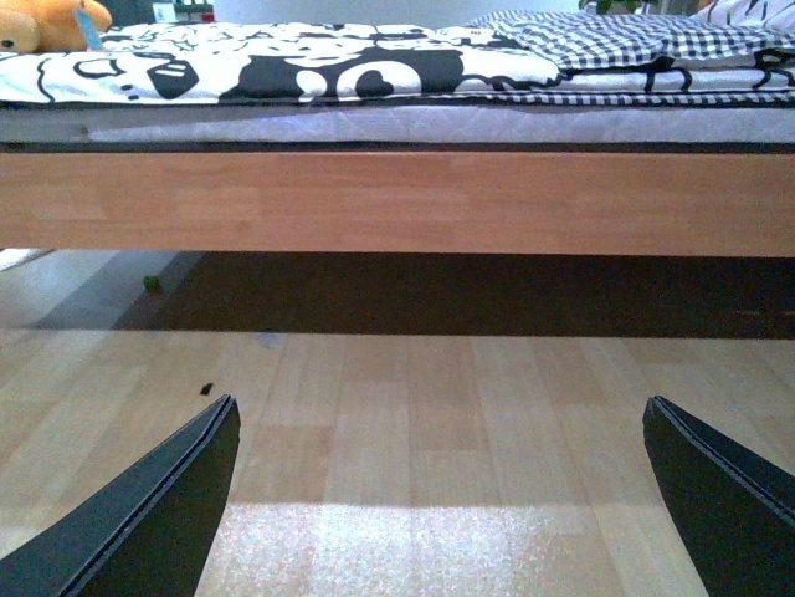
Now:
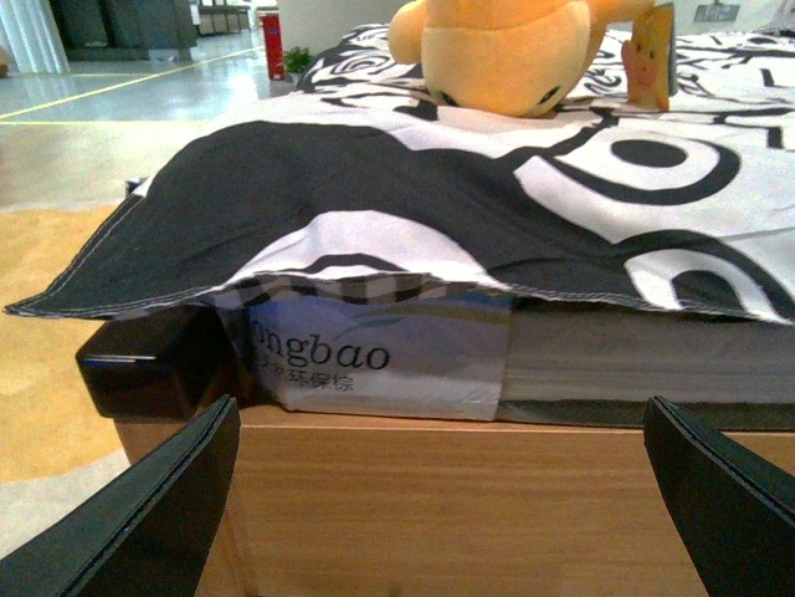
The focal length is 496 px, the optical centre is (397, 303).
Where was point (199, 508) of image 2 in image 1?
on the gripper
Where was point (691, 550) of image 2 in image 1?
on the gripper
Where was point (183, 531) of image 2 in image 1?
on the gripper
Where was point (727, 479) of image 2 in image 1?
on the gripper
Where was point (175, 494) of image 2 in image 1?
on the gripper
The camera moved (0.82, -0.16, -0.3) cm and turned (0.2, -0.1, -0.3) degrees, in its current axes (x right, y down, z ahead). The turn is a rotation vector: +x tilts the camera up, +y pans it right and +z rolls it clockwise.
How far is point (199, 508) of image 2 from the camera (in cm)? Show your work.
Match in image 1: it moves with the camera, so can't triangulate
Depth ≈ 8.4 cm
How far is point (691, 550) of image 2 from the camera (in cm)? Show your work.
Match in image 1: it moves with the camera, so can't triangulate
Depth ≈ 8.7 cm
